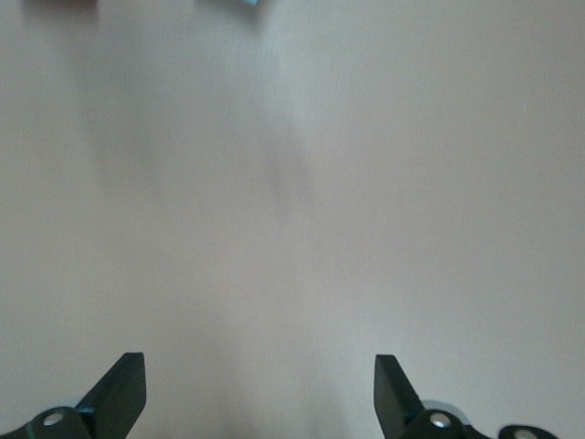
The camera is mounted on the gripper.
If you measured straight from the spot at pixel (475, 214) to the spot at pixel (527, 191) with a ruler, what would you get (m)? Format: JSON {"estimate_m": 0.05}
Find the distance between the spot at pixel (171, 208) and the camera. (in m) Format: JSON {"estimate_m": 0.32}
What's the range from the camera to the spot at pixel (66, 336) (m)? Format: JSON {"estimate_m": 0.32}
